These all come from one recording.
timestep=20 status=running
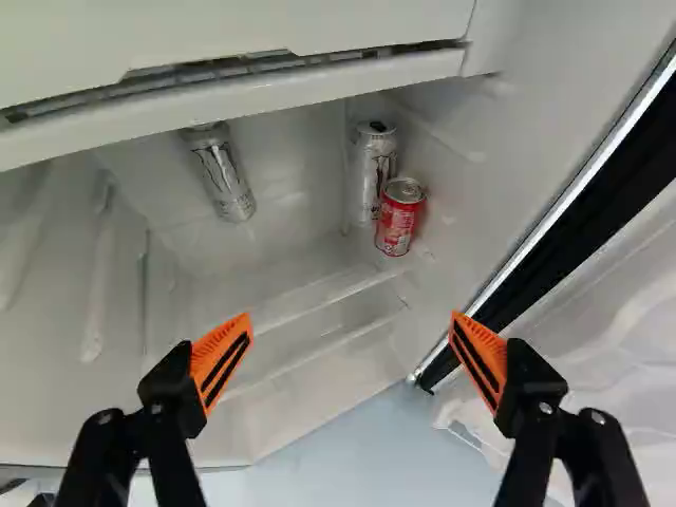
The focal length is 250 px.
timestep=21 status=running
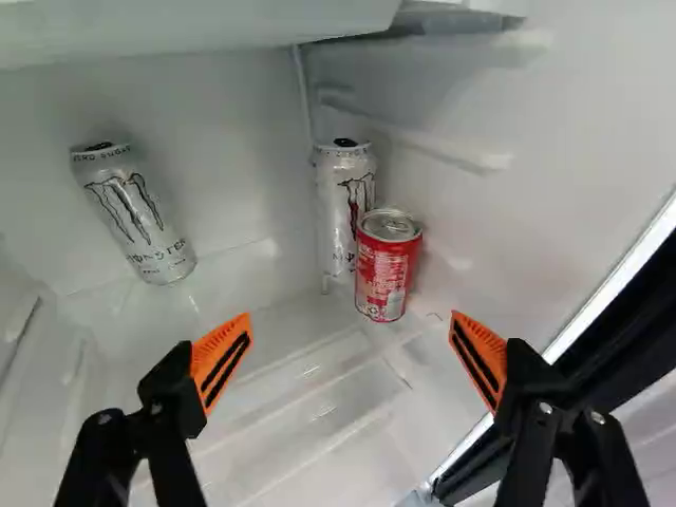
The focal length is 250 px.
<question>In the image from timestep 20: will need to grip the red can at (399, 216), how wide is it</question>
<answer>~5.1 cm.</answer>
